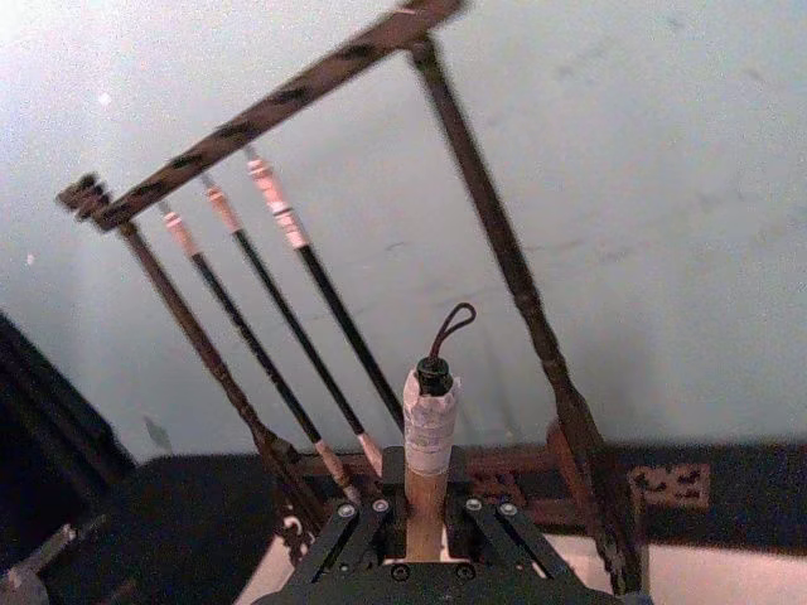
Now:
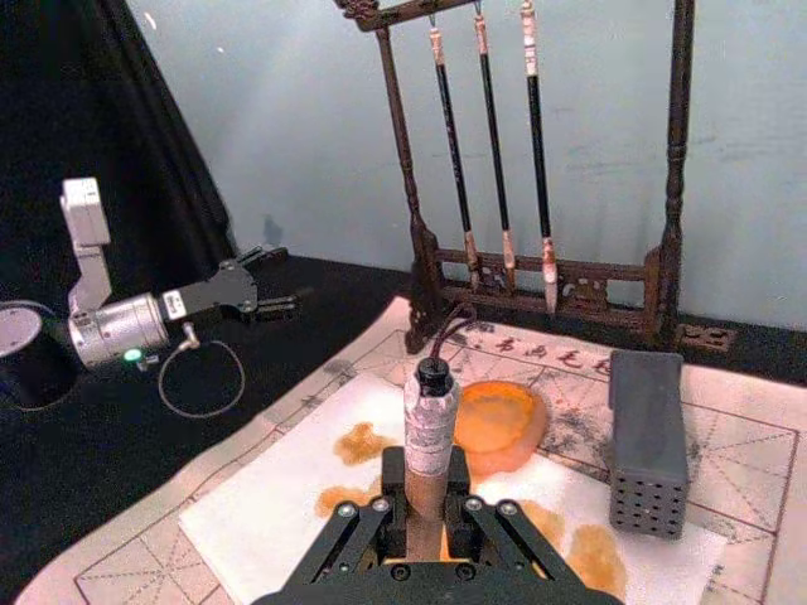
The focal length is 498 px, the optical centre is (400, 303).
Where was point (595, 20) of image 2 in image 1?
[389, 139]
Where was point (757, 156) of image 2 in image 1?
[641, 249]
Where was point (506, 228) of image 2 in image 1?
[358, 430]
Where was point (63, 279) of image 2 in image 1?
out of view
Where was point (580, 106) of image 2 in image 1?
[414, 236]
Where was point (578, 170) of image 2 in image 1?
[443, 306]
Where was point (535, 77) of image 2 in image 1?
[306, 247]
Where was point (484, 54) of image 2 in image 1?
[237, 232]
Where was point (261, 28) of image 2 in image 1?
[57, 228]
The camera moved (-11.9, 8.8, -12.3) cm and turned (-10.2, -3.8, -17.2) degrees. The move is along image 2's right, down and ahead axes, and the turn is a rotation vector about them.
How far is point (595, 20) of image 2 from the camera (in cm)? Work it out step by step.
Match in image 1: (389, 139)
Lens distortion: small
Corrected for the turn = (389, 139) rotated by (10.2, 3.8, 17.2) degrees = (489, 44)
Parallax in x = 489 - 595 = -106 px
Pixels from centre = 489 - 400 = 89 px
Depth = (focal length × move right - pixels from centre × move ahead) / parallax = (498 × (-11.9) - 89 × (-12.3)) / (-106) = (-5926.2 - (-1094.7)) / (-106) = -4831.5 / (-106) = 45.6 cm
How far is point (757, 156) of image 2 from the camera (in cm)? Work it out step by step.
Match in image 1: (641, 249)
Lens distortion: small
Corrected for the turn = (641, 249) rotated by (10.2, 3.8, 17.2) degrees = (708, 239)
Parallax in y = 239 - 156 = 83 px
Pixels from centre = 239 - 303 = -64 px
Depth = (focal length × move down - pixels from centre × move ahead) / parallax = (498 × 8.8 - (-64) × (-12.3)) / 83 = (4382.4 - 787.2) / 83 = 3595.2 / 83 = 43.3 cm
